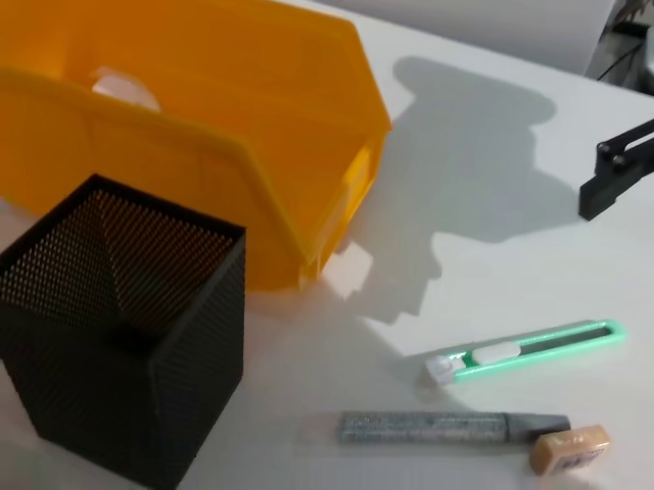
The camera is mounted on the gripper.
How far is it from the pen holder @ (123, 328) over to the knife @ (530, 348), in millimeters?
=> 217
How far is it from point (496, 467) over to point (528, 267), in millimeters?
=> 143
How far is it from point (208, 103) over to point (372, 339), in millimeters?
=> 191
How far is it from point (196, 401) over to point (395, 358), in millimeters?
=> 122
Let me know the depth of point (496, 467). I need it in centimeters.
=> 29.9
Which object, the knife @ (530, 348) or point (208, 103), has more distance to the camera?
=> point (208, 103)
